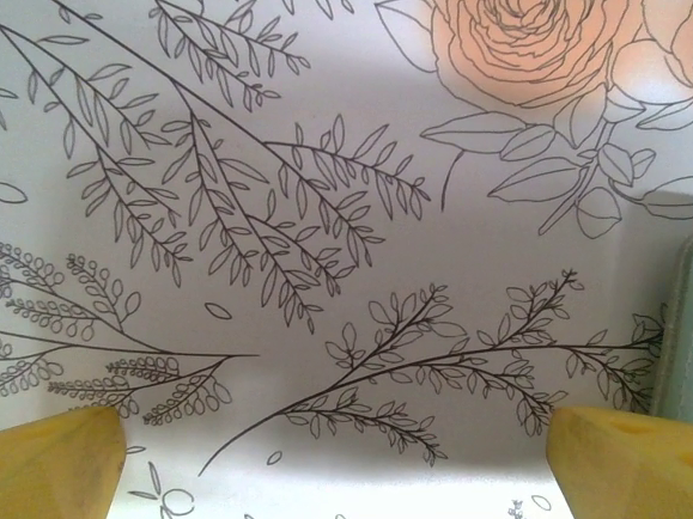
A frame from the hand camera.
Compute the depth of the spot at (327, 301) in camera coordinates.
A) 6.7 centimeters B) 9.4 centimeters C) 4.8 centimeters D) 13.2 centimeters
B
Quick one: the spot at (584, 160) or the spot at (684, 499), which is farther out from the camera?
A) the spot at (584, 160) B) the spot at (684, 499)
A
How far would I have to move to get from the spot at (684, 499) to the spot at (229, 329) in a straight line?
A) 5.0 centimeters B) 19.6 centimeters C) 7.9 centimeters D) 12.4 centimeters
C
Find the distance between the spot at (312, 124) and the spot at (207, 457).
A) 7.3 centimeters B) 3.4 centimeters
A
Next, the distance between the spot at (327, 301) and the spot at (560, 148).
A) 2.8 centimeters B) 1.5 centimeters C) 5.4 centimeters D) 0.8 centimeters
C
